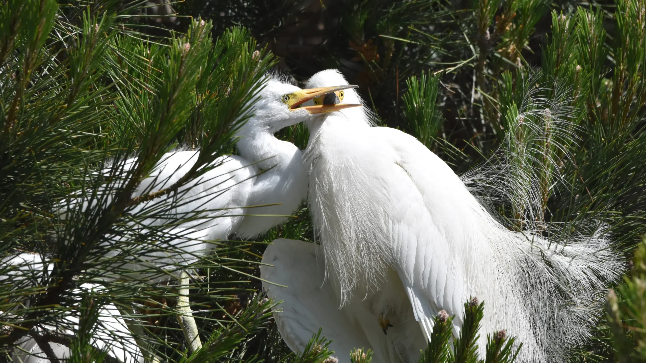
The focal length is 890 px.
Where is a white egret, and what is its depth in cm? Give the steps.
Pixel: (423, 254)
Opposite edges: (309, 207), (596, 316)
Size in the image = √((596 - 309)² + (316 - 207)²) = 307 px
True size ≈ 42.0 cm
Depth = focal length · true size / size in the image = 890 · 42.0 / 307 = 121.8 cm
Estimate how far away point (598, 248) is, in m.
1.21
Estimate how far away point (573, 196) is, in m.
1.22
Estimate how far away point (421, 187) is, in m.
1.19
